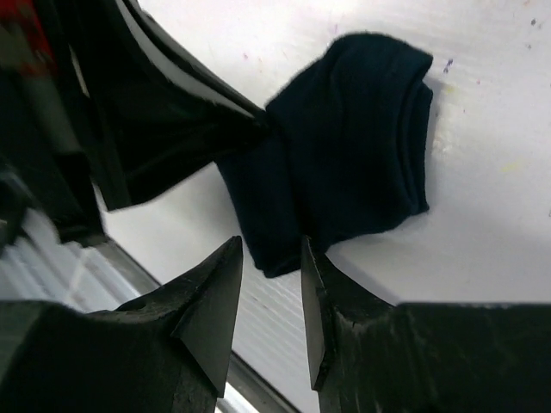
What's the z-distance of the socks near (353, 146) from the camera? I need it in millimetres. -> 157
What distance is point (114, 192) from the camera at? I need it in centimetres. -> 13.6
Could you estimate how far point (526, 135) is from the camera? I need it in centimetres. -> 13.4
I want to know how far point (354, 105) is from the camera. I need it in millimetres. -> 154
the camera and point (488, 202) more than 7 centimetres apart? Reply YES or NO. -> YES
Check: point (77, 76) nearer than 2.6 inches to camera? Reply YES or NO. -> NO
